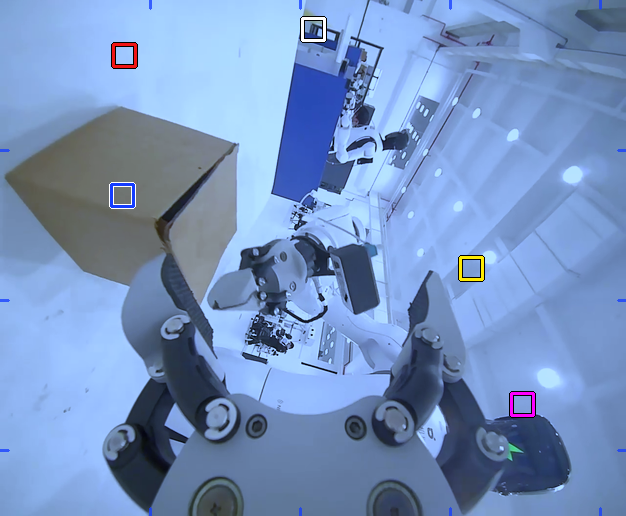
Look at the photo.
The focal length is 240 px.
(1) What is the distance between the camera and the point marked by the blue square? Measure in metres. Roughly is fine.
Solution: 0.1
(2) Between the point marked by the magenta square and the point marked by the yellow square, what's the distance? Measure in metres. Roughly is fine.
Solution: 4.1
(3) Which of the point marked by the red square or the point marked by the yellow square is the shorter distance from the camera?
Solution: point marked by the red square
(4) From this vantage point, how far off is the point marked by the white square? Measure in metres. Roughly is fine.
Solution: 2.9
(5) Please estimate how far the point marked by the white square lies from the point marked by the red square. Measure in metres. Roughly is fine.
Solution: 4.0
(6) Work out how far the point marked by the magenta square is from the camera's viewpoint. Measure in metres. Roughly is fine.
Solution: 5.8
